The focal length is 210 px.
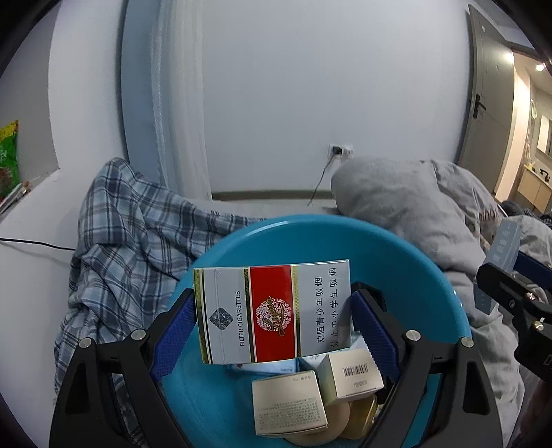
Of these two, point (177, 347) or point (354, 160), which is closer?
point (177, 347)

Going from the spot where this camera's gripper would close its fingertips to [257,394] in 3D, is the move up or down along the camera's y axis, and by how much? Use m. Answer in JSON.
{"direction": "down", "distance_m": 0.106}

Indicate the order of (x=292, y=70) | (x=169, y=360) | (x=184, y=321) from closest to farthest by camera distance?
(x=169, y=360)
(x=184, y=321)
(x=292, y=70)

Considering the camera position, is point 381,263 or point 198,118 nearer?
point 381,263

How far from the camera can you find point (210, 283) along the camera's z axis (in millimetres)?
104

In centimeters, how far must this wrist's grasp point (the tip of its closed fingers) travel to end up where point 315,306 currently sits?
3.2

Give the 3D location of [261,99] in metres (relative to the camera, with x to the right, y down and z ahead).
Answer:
(-0.082, -0.751, 1.027)

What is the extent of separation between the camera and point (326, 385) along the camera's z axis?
0.162m

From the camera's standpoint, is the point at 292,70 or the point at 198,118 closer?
the point at 198,118

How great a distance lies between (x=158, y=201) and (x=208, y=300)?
354 mm

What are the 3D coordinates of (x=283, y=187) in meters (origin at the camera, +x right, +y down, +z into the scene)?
(0.051, -0.305, 1.401)

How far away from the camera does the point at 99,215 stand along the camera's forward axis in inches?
9.69

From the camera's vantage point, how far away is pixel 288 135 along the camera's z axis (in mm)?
1183

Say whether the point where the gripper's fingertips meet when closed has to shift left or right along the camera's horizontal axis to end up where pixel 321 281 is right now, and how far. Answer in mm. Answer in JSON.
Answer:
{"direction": "right", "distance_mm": 25}

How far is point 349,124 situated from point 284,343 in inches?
53.61

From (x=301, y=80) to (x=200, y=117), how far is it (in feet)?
2.018

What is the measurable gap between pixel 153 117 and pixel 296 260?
0.605m

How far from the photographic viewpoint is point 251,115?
108.3 centimetres

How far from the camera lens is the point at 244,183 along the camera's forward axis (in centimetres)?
135.7

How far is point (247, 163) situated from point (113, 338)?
1.231 metres

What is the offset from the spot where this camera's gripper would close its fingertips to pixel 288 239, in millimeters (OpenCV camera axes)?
(18, -25, 169)

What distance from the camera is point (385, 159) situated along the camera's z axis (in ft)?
1.373

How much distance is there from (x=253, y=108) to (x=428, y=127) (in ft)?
4.210

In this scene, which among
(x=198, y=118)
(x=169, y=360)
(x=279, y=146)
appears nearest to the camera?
(x=169, y=360)

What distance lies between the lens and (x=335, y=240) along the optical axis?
0.307 meters

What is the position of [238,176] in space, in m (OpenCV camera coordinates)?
(-0.242, -0.361, 1.319)

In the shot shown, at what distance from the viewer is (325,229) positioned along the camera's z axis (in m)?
0.305
